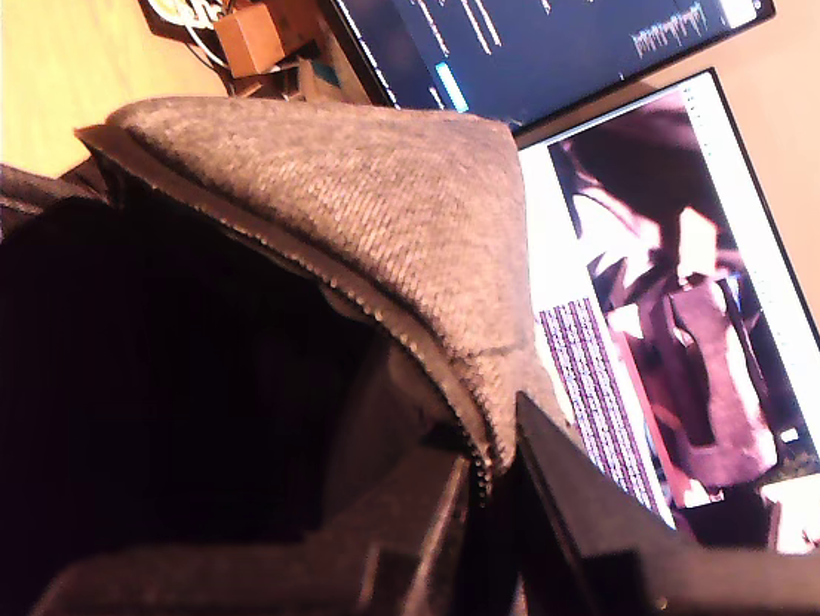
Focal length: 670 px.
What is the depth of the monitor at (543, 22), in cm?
60.2
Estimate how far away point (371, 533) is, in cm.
7.9
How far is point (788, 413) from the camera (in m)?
0.560
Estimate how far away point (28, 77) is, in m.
0.487
